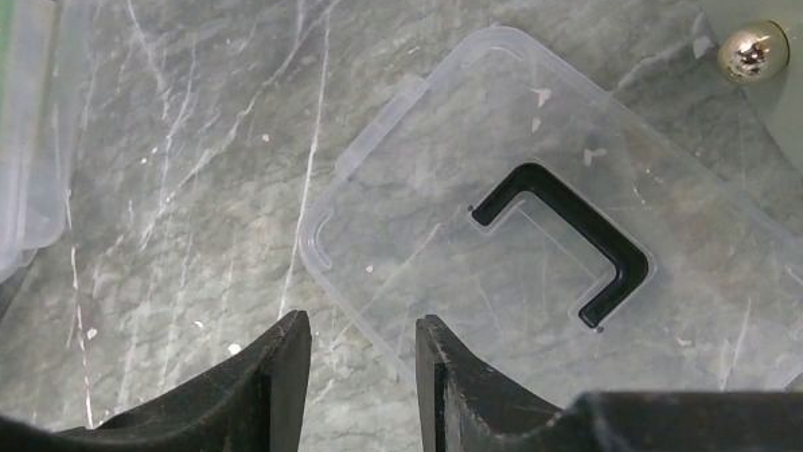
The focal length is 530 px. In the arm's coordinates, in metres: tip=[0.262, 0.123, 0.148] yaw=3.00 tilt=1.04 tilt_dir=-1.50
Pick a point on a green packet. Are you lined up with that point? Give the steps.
Green packet: at (0, 23)
Spot straight below the gripper: (464, 323)
Gap right in the image ≈ -0.110 m
Gap up in the image ≈ 0.091 m
Image right, in the arm's axes = (cos(yaw), sin(yaw)) = (cos(3.00), sin(3.00)) = (-0.990, 0.141)
Image up, in the arm's axes = (-sin(yaw), cos(yaw)) = (-0.141, -0.990)
Move = gap right × image right + gap up × image up = -0.110 × (-0.990, 0.141) + 0.091 × (-0.141, -0.990) = (0.096, -0.106) m
Goal = tip + move = (0.262, 0.123) + (0.096, -0.106) = (0.358, 0.017) m
Distance to move = √(0.096² + (-0.106)²) = 0.143 m
Lined up (within 0.02 m)? 0.143 ≥ 0.02, so no
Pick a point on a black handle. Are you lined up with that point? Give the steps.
Black handle: at (531, 178)
Spot straight below the gripper: (464, 323)
Gap right in the image ≈ 0.037 m
Gap up in the image ≈ 0.070 m
Image right, in the arm's axes = (cos(yaw), sin(yaw)) = (cos(3.00), sin(3.00)) = (-0.990, 0.141)
Image up, in the arm's axes = (-sin(yaw), cos(yaw)) = (-0.141, -0.990)
Move = gap right × image right + gap up × image up = 0.037 × (-0.990, 0.141) + 0.070 × (-0.141, -0.990) = (-0.046, -0.064) m
Goal = tip + move = (0.262, 0.123) + (-0.046, -0.064) = (0.216, 0.059) m
Distance to move = √((-0.046)² + (-0.064)²) = 0.079 m
Lined up (within 0.02 m)? 0.079 ≥ 0.02, so no
